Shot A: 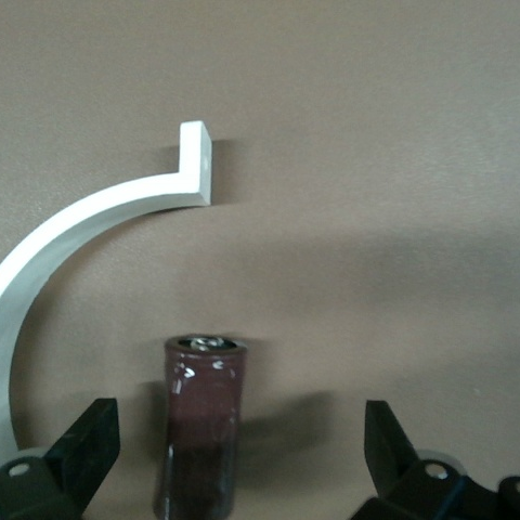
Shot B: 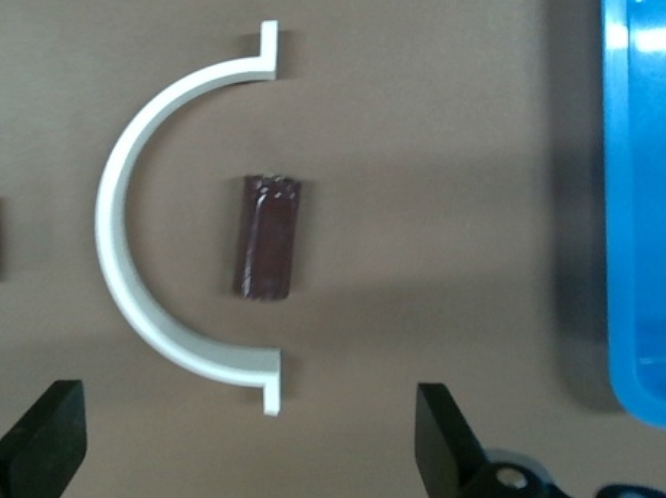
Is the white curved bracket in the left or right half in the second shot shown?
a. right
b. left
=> b
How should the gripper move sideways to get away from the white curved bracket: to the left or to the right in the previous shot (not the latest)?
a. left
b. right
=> b
